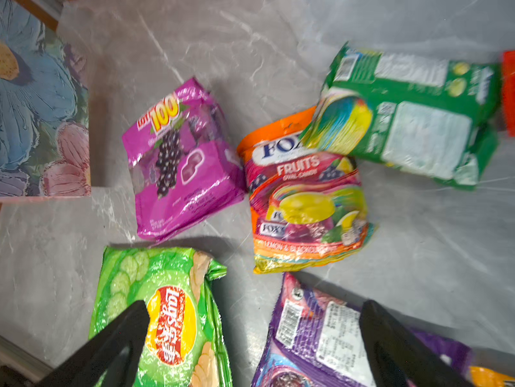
Query: From the viewpoint of someone facing the lens, which side is the large green chips packet at (405,110) on when compared to the purple packet at (186,170), left or right? Format: JSON
Result: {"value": "left"}
Query: Sliding the purple packet at (186,170) straight sideways in the image until it meets the large green chips packet at (405,110), which direction would it travel: right or left? Format: JSON
Result: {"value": "right"}
Query: Zoomed in at the top of this image and scrolling down, which of the large green chips packet at (405,110) or the purple packet at (186,170) comes into view first? Format: JSON
Result: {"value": "the large green chips packet"}
